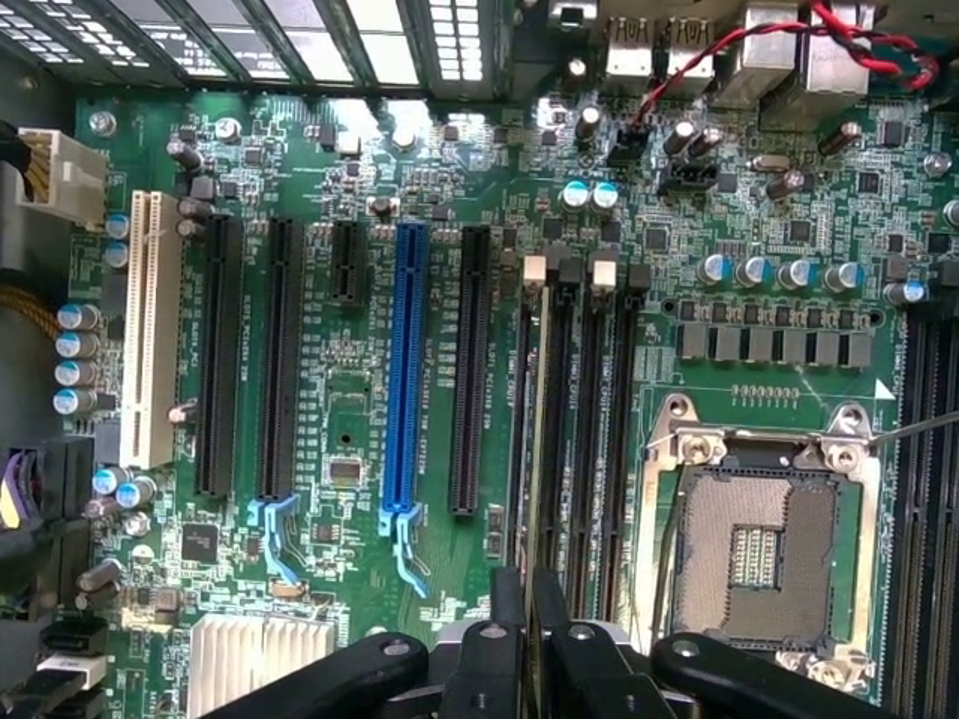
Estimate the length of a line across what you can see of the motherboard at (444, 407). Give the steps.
Actual span ~ 27.1 cm
Edges: (57, 404), (899, 412)
Span in the image = sqrt((899 - 57)**2 + (412 - 404)**2) = 842 px
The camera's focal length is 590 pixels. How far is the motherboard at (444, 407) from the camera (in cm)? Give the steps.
Distance = focal length * actual span / span in the image = 590 * 27.1 / 842 = 19.0 cm
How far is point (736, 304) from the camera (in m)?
0.19
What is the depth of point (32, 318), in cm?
18.5
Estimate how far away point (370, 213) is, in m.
0.19
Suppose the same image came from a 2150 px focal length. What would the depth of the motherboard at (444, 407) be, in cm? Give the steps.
Distance = focal length * actual span / span in the image = 2150 * 27.1 / 842 = 69.2 cm
